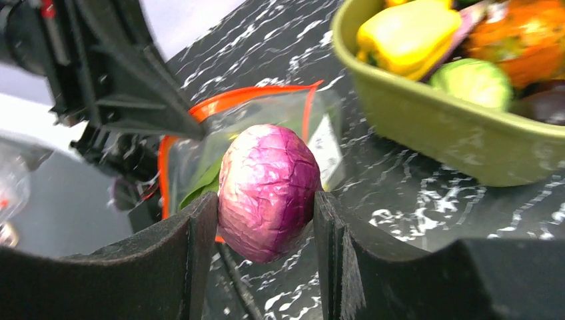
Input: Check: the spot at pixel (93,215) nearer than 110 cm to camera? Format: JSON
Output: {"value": true}
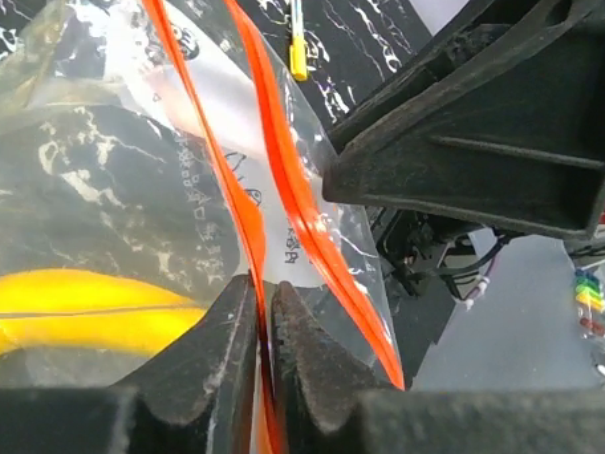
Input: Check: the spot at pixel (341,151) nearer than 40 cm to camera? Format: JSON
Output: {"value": true}
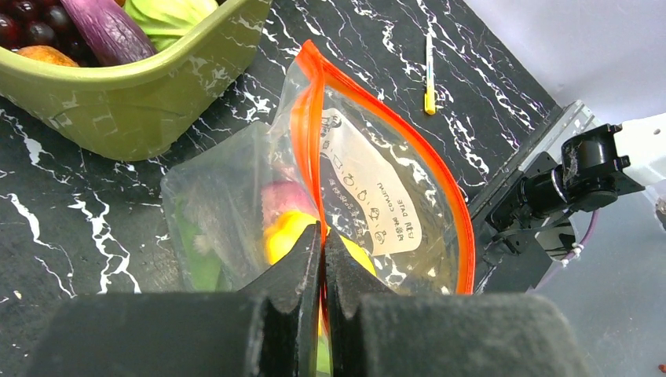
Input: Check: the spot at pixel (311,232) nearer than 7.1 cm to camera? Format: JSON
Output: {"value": false}
